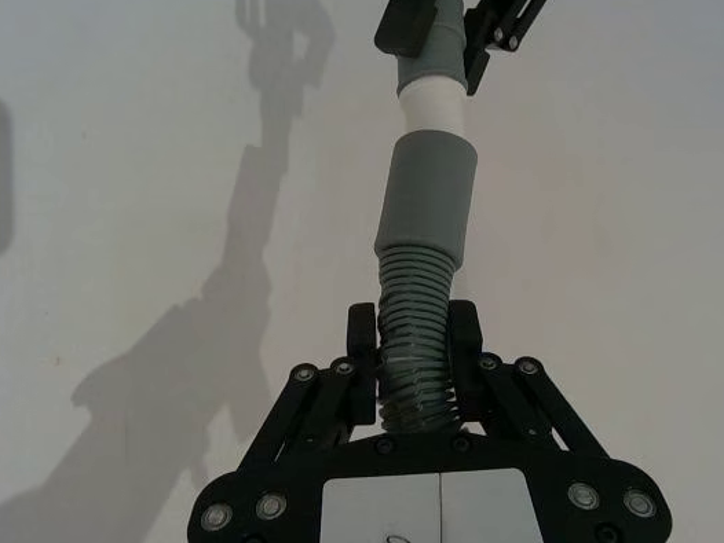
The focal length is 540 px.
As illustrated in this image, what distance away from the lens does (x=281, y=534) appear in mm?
104

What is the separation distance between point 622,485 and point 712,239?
1.149 ft

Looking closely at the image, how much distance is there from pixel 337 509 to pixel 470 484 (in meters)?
0.03

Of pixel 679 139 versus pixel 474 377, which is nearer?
pixel 474 377

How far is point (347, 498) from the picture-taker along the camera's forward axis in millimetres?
109

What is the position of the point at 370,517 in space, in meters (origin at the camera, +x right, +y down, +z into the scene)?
(0.002, 0.047, 0.105)

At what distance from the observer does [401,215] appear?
0.540 ft

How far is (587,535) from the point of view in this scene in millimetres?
100

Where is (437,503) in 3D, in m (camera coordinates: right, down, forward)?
(0.015, 0.046, 0.106)

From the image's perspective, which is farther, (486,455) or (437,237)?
(437,237)

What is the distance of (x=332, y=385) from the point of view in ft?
0.49

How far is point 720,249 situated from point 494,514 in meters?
0.37

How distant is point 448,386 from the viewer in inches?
6.20

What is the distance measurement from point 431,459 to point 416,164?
9.0 centimetres

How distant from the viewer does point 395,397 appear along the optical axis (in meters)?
0.16

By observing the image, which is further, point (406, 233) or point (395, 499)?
point (406, 233)

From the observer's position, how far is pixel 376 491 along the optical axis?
0.11 metres

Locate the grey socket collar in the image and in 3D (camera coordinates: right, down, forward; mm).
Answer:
[430,195], at (21, -23, 165)
